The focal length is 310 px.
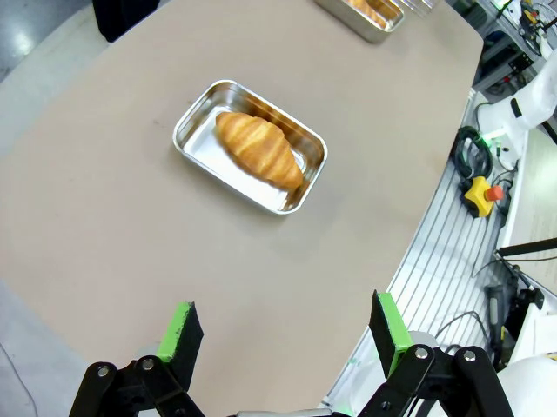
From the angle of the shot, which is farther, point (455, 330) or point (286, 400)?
point (455, 330)

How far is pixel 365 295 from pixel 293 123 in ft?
0.907

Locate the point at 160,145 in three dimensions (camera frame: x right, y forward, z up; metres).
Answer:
(-0.174, 0.408, 0.111)

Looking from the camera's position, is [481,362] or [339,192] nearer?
[481,362]

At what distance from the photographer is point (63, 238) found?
0.349 m

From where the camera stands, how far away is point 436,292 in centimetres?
63.4

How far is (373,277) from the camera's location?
47.1 cm

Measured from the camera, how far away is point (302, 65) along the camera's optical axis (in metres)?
0.501

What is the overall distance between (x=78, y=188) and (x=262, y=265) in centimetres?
27.8

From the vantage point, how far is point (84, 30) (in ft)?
4.043

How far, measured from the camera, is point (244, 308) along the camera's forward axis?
16.03 inches

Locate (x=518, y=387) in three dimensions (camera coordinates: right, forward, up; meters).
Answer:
(0.272, 0.259, -0.189)

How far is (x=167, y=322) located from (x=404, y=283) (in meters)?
0.466

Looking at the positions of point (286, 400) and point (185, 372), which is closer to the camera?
point (185, 372)

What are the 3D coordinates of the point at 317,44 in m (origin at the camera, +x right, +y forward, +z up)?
(0.060, 0.520, 0.336)

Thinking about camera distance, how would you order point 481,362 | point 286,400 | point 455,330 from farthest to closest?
point 455,330 → point 286,400 → point 481,362

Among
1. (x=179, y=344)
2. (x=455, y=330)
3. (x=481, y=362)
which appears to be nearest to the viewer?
(x=481, y=362)

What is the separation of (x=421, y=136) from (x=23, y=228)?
68.9 cm

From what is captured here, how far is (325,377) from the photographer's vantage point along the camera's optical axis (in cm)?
42.1

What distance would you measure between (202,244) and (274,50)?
0.351 metres

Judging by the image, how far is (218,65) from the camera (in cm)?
45.4

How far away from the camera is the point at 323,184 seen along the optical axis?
473 millimetres

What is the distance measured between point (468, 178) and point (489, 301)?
325mm
